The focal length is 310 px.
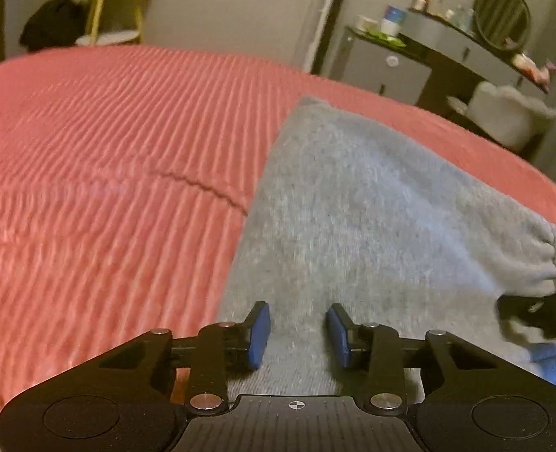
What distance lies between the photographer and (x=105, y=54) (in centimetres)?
46.0

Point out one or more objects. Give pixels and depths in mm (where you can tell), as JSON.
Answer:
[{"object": "grey pants", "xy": [360, 214], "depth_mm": 202}, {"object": "dark bag", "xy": [50, 26]}, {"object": "pink ribbed bed cover", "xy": [103, 181], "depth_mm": 234}, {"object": "white fluffy seat", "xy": [507, 112], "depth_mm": 1064}]

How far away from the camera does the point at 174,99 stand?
0.36 m

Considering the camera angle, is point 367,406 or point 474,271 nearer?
point 367,406

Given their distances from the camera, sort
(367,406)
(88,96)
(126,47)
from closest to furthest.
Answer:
(367,406)
(88,96)
(126,47)

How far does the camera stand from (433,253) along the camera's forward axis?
19.5 centimetres

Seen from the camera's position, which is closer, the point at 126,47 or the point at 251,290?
the point at 251,290

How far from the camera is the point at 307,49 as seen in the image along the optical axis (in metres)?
1.53

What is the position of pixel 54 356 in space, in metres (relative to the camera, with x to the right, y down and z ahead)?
(-0.132, 0.074, 0.131)

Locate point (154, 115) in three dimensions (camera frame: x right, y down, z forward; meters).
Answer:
(-0.146, -0.131, 0.324)

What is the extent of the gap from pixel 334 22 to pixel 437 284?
1.59 metres

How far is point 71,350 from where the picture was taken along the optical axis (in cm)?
13.8

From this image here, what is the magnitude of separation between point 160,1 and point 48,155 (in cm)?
182.9

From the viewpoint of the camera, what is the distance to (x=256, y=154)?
0.997ft

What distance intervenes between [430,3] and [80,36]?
79.59 inches

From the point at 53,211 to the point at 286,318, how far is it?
20.2 centimetres

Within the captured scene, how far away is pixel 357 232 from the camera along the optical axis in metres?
0.19

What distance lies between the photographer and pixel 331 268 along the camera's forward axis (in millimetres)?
172
